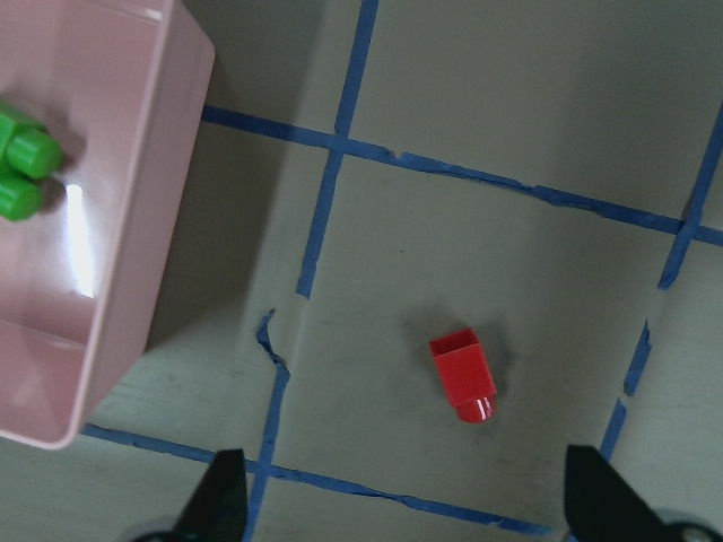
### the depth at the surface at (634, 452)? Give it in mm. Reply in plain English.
The surface at (634, 452) has a depth from the camera of 378 millimeters.

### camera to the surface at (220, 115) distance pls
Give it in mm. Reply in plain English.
Seen from the camera, the surface at (220, 115) lies at a depth of 334 millimeters.

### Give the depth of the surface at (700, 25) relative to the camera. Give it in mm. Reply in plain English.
Looking through the camera, the surface at (700, 25) is about 320 millimeters away.

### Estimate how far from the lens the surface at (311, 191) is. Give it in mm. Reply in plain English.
The surface at (311, 191) appears at a camera distance of 343 millimeters.

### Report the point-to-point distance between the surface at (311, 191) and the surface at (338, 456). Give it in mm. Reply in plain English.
The distance from the surface at (311, 191) to the surface at (338, 456) is 192 millimeters.

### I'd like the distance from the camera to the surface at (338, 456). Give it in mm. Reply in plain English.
From the lens, the surface at (338, 456) is about 382 millimeters away.

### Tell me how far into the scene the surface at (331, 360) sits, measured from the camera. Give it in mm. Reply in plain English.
The distance between the lens and the surface at (331, 360) is 367 millimeters.

